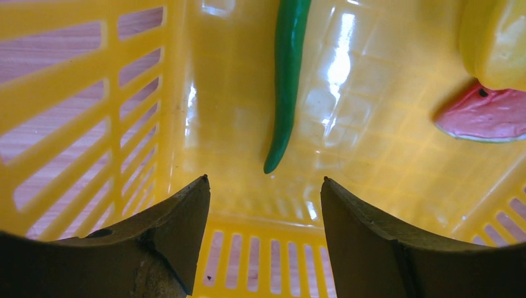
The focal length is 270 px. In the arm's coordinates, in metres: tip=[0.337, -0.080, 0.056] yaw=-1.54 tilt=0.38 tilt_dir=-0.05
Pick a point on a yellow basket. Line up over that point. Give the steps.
Yellow basket: pixel (138, 77)
Spot straight below the gripper: (263, 148)
Gap right in the image ≈ -0.055 m
Gap up in the image ≈ 0.059 m
Image right, in the arm's axes = (cos(yaw), sin(yaw)) = (cos(-1.54), sin(-1.54)) = (0.031, -1.000)
Image up, in the arm's axes = (-sin(yaw), cos(yaw)) = (1.000, 0.031)
Move = gap right × image right + gap up × image up = -0.055 × (0.031, -1.000) + 0.059 × (1.000, 0.031) = (0.057, 0.057) m
Target = tip + move = (0.337, -0.080) + (0.057, 0.057) = (0.394, -0.023) m
Distance to move = √(0.057² + 0.057²) = 0.081 m
Lined up already (within 0.02 m)? 0.081 ≥ 0.02, so no
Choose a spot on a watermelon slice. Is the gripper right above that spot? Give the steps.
Watermelon slice: pixel (482, 117)
Spot straight below the gripper: (263, 148)
Gap right in the image ≈ 0.130 m
Gap up in the image ≈ 0.031 m
Image right, in the arm's axes = (cos(yaw), sin(yaw)) = (cos(-1.54), sin(-1.54)) = (0.031, -1.000)
Image up, in the arm's axes = (-sin(yaw), cos(yaw)) = (1.000, 0.031)
Move = gap right × image right + gap up × image up = 0.130 × (0.031, -1.000) + 0.031 × (1.000, 0.031) = (0.035, -0.129) m
Target = tip + move = (0.337, -0.080) + (0.035, -0.129) = (0.372, -0.209) m
Distance to move = √(0.035² + (-0.129)²) = 0.134 m
Lined up (within 0.02 m)? 0.134 ≥ 0.02, so no
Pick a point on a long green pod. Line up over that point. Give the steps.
Long green pod: pixel (293, 12)
Spot straight below the gripper: (263, 148)
Gap right in the image ≈ 0.014 m
Gap up in the image ≈ 0.084 m
Image right, in the arm's axes = (cos(yaw), sin(yaw)) = (cos(-1.54), sin(-1.54)) = (0.031, -1.000)
Image up, in the arm's axes = (-sin(yaw), cos(yaw)) = (1.000, 0.031)
Move = gap right × image right + gap up × image up = 0.014 × (0.031, -1.000) + 0.084 × (1.000, 0.031) = (0.084, -0.011) m
Target = tip + move = (0.337, -0.080) + (0.084, -0.011) = (0.421, -0.091) m
Distance to move = √(0.084² + (-0.011)²) = 0.085 m
Lined up already (within 0.02 m)? 0.085 ≥ 0.02, so no
